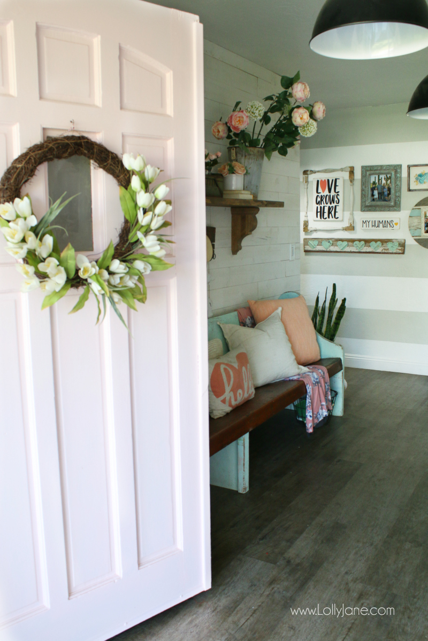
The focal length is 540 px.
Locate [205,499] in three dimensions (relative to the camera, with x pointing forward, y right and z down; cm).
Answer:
(213, -3, 71)

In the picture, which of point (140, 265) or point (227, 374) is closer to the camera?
point (140, 265)

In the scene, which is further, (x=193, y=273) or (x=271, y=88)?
(x=271, y=88)

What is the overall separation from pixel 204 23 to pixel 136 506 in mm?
2674

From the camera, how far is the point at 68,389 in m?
1.73

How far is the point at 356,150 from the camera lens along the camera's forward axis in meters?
5.40

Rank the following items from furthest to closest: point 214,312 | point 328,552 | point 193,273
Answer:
1. point 214,312
2. point 328,552
3. point 193,273

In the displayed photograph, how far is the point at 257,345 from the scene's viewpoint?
345cm

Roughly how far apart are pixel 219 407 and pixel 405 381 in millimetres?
2923

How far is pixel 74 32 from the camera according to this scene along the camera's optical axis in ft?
5.30

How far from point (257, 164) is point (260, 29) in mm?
801

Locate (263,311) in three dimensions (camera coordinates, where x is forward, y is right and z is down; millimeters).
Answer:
(3928, 360, -64)

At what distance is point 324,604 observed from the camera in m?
2.12

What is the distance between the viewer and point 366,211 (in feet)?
17.8

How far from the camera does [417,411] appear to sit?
171 inches

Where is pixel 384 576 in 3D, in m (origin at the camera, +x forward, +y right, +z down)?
(2.30, 0.73, 1.09)

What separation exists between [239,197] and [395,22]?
1744mm

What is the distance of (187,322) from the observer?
199 cm

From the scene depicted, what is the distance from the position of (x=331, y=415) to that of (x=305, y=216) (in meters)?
2.39

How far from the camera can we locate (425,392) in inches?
191

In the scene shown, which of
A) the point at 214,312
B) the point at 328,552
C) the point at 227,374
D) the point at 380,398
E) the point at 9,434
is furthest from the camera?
the point at 380,398

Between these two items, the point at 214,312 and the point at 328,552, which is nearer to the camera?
the point at 328,552

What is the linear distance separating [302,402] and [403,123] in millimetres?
3040
